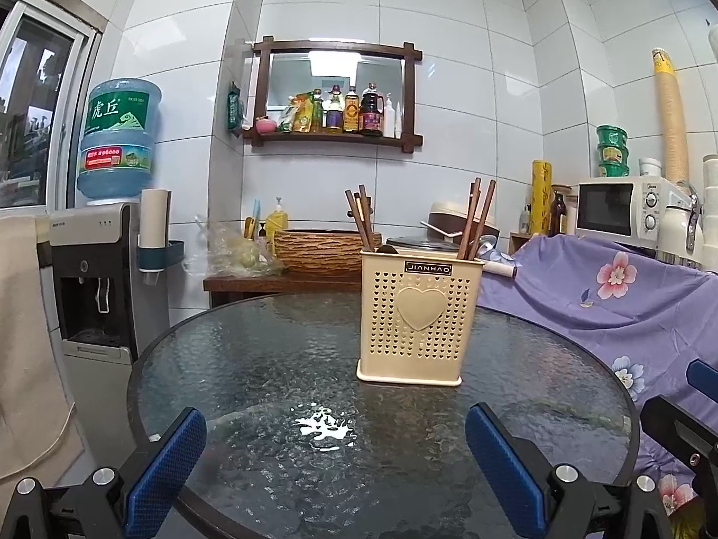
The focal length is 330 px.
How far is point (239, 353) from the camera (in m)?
0.459
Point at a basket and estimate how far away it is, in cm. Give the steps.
Position in the image: (417, 303)
Opposite edges: (361, 316), (472, 322)
Size in pixels = sqrt((472 - 361)**2 + (322 - 316)**2) = 111 px
True size ~ 13.0 cm
Distance from the camera = focal length * true size / size in pixels = 330 * 13.0 / 111 = 38.6 cm
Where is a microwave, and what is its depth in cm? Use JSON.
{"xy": [606, 214], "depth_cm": 84.3}
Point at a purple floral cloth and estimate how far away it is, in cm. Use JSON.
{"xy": [585, 290], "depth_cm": 83.0}
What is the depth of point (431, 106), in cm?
124.0
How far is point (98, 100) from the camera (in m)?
0.611
